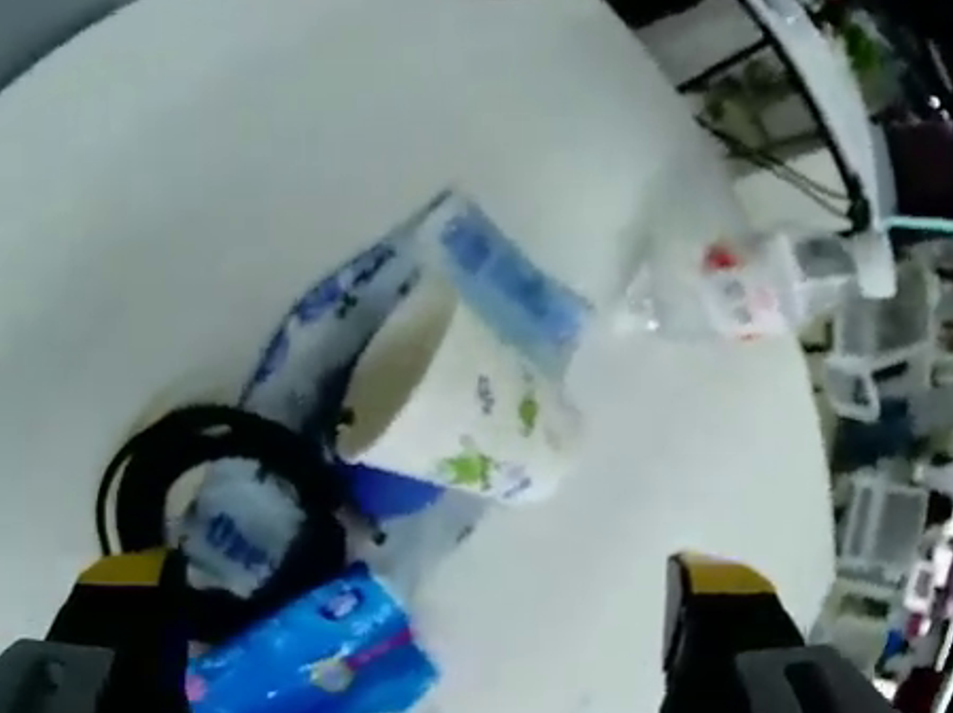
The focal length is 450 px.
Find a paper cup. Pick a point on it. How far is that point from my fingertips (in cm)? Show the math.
Where the fingertips would meet: at (457, 543), depth ~ 12.8 cm
Paper cup: at (444, 404), depth ~ 13.8 cm
Ahead = object depth - fingertip depth = 13.8 - 12.8 = 1.0 cm
Right of the fingertips ~ -0.4 cm
Down from the fingertips ~ -4.2 cm
Straight-line distance = sqrt(ahead**2 + right**2 + down**2) = sqrt(1.0**2 + (-0.4)**2 + (-4.2)**2) = 4.3 cm
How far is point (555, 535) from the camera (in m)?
0.248
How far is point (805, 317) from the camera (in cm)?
17.0
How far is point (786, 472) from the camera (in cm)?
38.1
